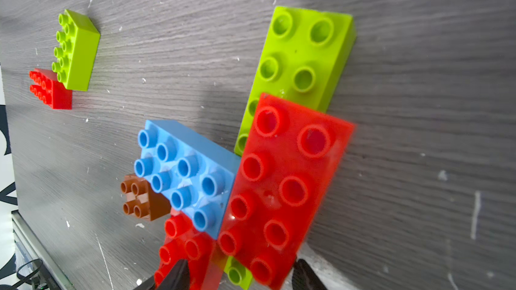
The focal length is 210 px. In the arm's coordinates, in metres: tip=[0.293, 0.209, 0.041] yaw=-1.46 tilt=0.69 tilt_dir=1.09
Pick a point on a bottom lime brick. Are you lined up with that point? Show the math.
Bottom lime brick: at (307, 52)
Where the gripper would land if lowered straight down: (275, 239)
Error right in the picture: about 0.023 m
Error up in the picture: about 0.087 m
Picture right, in the arm's axes = (cos(yaw), sin(yaw)) = (cos(-1.46), sin(-1.46)) = (0.111, -0.994)
Picture up, in the arm's axes = (-sin(yaw), cos(yaw)) = (0.994, 0.111)
Move = error right * picture right + error up * picture up = 0.023 * (0.111, -0.994) + 0.087 * (0.994, 0.111) = (0.089, -0.013) m
New position = tip + move = (0.293, 0.209) + (0.089, -0.013) = (0.382, 0.196) m
Length of the move = sqrt(0.089^2 + (-0.013)^2) = 0.090 m
Lined up (within 0.02 m)? 0.090 >= 0.02, so no
